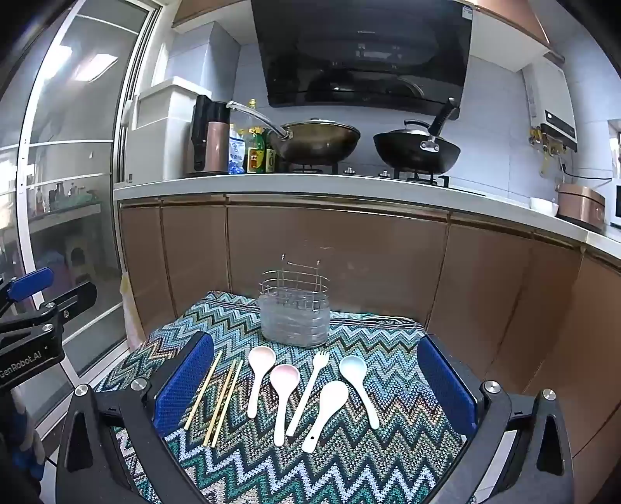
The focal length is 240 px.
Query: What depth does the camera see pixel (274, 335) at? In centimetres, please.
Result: I'd say 47.0 cm.
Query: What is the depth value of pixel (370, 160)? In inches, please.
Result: Somewhere near 39.5 in.
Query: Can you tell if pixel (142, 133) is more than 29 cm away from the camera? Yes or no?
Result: Yes.
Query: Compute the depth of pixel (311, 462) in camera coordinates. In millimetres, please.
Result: About 231 mm from the camera.
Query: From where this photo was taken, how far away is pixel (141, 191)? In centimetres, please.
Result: It's roughly 61.6 cm from the lens.
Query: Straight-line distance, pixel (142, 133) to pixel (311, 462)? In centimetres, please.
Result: About 97.4 cm, straight-line.
